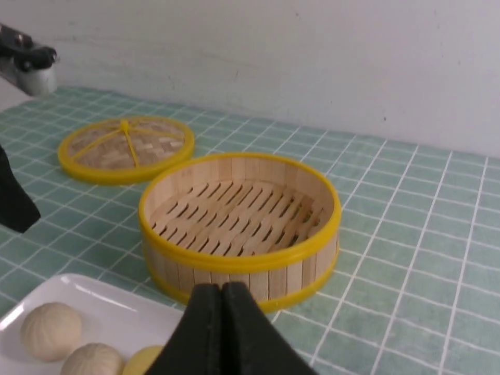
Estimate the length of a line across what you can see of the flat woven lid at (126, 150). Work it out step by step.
Physical size ≈ 22.4 cm
Edge pixels: (58, 158), (195, 143)
Apparent size = √((195 - 58)² + (158 - 143)²) = 138 px
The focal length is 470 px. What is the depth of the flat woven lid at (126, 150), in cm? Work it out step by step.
Distance from the camera = focal length · physical size / apparent size = 470 · 22.4 / 138 = 76.3 cm
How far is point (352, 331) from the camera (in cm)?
44.6
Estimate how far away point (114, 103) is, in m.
1.047
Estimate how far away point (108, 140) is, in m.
0.785
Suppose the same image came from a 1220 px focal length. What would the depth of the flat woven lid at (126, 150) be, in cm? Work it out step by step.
Distance from the camera = focal length · physical size / apparent size = 1220 · 22.4 / 138 = 198.0 cm
